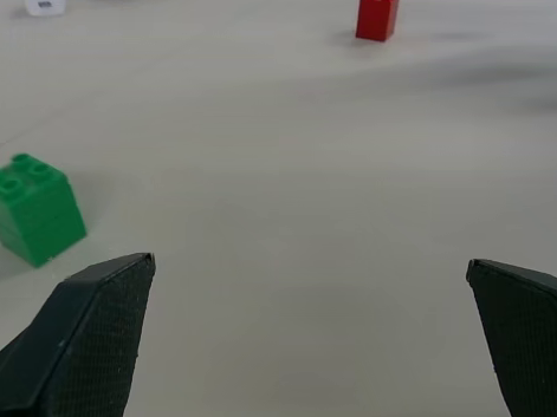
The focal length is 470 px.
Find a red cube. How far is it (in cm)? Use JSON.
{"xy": [376, 12], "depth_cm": 42.9}
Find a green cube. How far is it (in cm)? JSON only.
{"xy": [28, 208], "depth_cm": 20.7}
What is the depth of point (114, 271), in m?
0.08
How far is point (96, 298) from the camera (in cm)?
7.1
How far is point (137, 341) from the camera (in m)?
0.09
